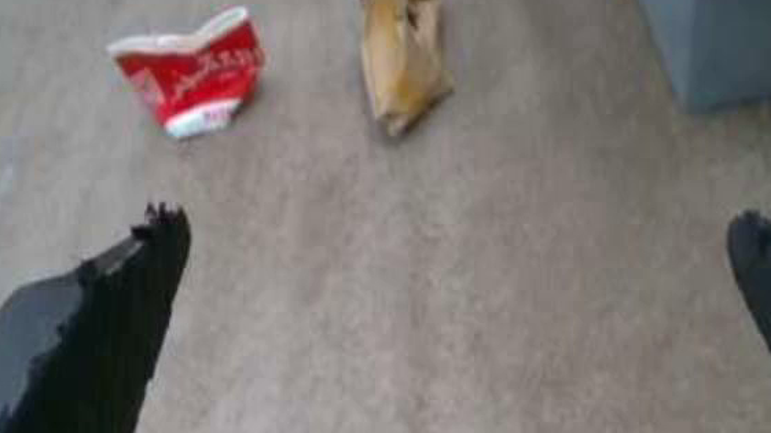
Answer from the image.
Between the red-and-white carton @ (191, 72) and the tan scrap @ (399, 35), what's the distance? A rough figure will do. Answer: 23 cm.
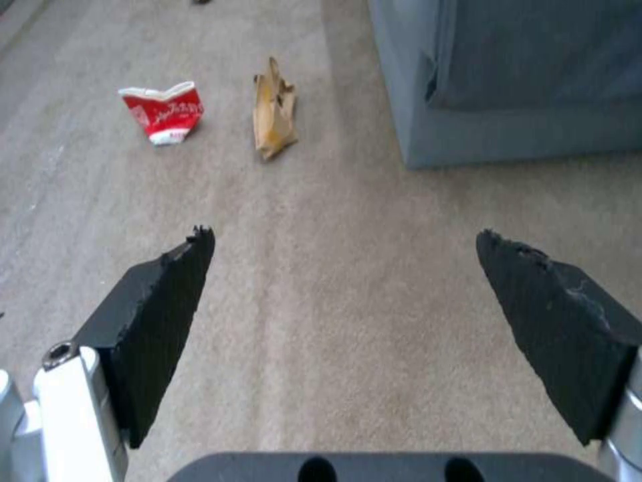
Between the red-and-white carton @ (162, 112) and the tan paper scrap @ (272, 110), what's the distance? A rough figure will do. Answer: 24 cm.
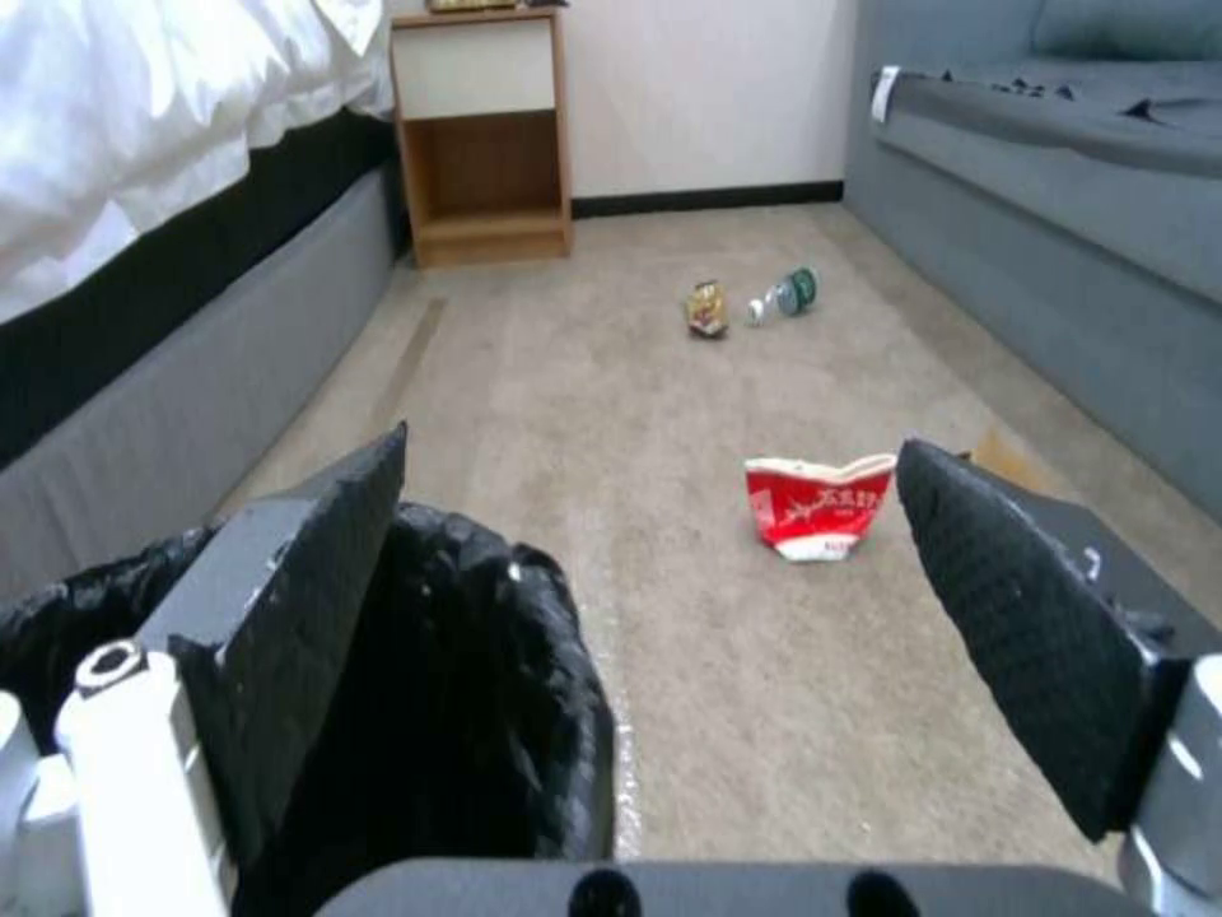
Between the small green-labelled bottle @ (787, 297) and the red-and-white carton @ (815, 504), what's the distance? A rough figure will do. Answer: 60 cm.
